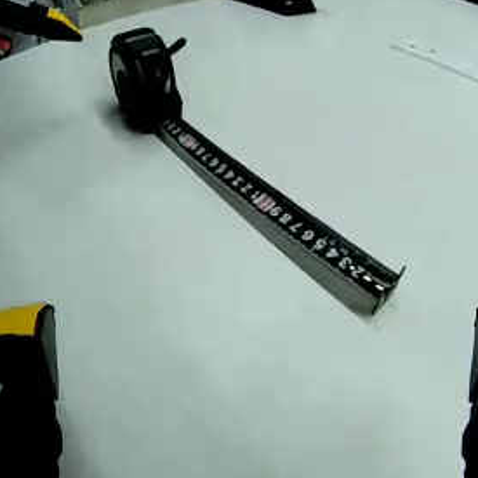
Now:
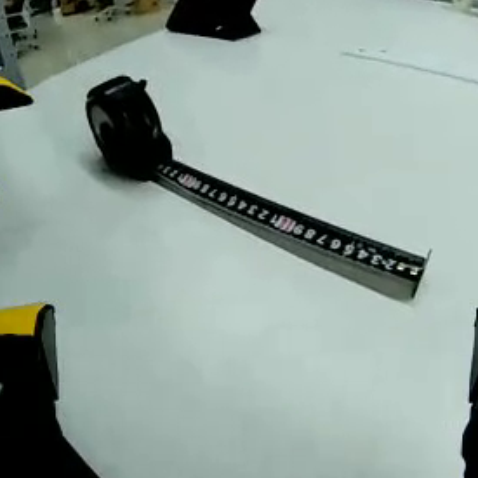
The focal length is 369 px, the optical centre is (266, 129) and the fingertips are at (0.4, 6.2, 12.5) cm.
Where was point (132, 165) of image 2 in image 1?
[138, 116]
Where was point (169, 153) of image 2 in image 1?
[178, 111]
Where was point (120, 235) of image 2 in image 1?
[107, 179]
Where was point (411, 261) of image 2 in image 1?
[381, 273]
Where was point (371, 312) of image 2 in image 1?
[322, 317]
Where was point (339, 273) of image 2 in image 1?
[304, 269]
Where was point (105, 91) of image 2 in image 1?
[126, 39]
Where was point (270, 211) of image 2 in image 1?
[254, 186]
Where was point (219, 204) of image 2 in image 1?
[209, 169]
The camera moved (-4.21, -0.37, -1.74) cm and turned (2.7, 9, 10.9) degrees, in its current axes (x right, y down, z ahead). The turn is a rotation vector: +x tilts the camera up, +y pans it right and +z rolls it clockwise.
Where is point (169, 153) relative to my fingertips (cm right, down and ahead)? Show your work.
In image 1: (178, 111)
Lens distortion: small
With the camera's turn undone = (178, 111) rotated by (-2.7, -9, -10.9) degrees = (114, 151)
Disparity in x = 114 − 169 = -55 px
Pixels from centre = 114 − 266 = -152 px
Depth = (focal length × move right − pixels from centre × move ahead) ÷ disparity = (369 × (-4.21) − (-152) × (-1.74)) ÷ (-55) = (-1553.49 − 264.48) ÷ (-55) = -1817.97 ÷ (-55) = 33.1 cm
Right of the camera ≈ -8.9 cm
Down from the camera ≈ 2.2 cm
From the fingertips = (right, down, depth) − fingertips = (-8.9, 2.2, 33.1) − (0.4, 6.2, 12.5) = (-9.3, -4.0, 20.6) cm
If I closed now, would that point be between the fingertips? no
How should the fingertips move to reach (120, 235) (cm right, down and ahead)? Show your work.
In image 1: (107, 179)
Lens distortion: large, but it mostly cancels out here
With the camera's turn undone = (107, 179) rotated by (-2.7, -9, -10.9) degrees = (47, 240)
Disparity in x = 47 − 120 = -73 px
Pixels from centre = 47 − 266 = -219 px
Depth = (focal length × move right − pixels from centre × move ahead) ÷ disparity = (369 × (-4.21) − (-219) × (-1.74)) ÷ (-73) = (-1553.49 − 381.06) ÷ (-73) = -1934.55 ÷ (-73) = 26.5 cm
Right of the camera ≈ -11.3 cm
Down from the camera ≈ 8.3 cm
From the fingertips = (right, down, depth) − fingertips = (-11.3, 8.3, 26.5) − (0.4, 6.2, 12.5) = (-11.7, 2.1, 14.0) cm
If I closed now, would that point be between the fingertips? no
